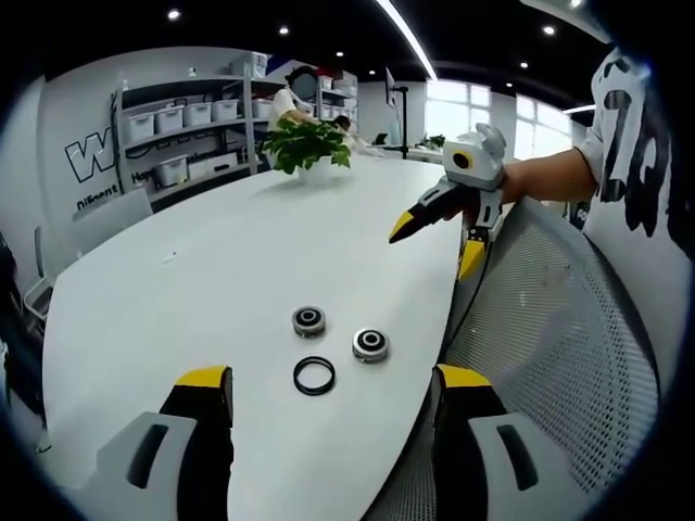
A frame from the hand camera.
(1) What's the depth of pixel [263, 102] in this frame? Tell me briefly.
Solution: Approximately 84.7 in.
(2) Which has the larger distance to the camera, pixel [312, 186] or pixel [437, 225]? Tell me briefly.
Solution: Pixel [312, 186], by depth.
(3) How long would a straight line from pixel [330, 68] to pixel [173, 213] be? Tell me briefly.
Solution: 177.3 in or so.
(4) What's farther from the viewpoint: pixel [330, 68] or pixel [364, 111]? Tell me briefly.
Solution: Pixel [364, 111] is farther.
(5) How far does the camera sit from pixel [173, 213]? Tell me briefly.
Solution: It's about 30.1 in away.
